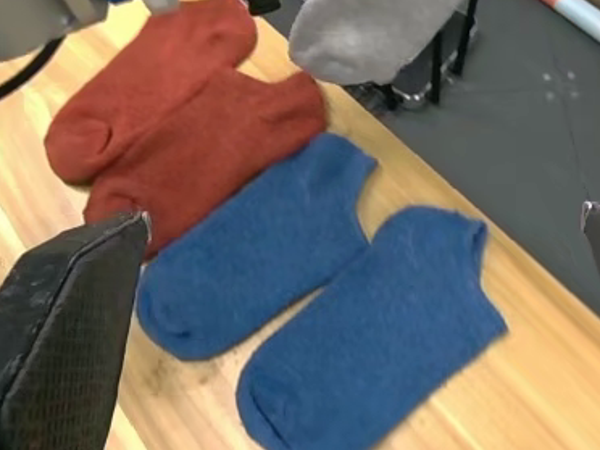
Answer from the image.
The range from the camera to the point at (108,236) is 4 in.
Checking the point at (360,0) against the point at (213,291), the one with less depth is the point at (360,0).
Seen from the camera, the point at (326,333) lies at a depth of 15 in.
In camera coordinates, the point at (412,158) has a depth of 17 in.
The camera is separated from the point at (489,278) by 15 in.
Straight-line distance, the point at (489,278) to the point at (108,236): 13 in.
